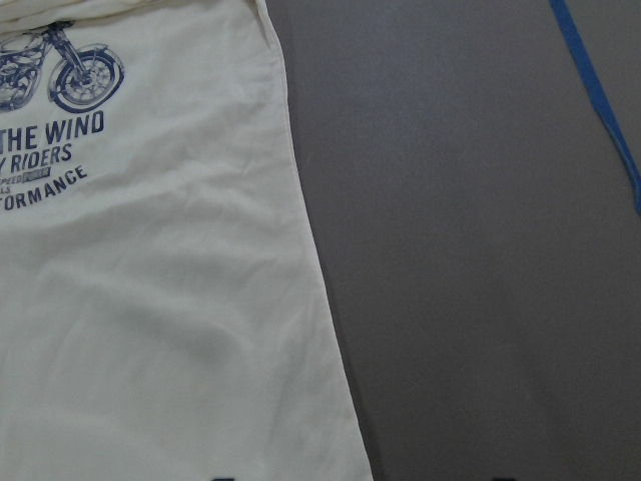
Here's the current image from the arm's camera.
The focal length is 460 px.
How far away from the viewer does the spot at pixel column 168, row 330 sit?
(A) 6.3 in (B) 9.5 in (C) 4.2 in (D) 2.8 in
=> B
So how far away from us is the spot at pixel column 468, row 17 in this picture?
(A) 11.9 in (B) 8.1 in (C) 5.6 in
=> A
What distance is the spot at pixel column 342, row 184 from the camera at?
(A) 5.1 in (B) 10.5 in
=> B
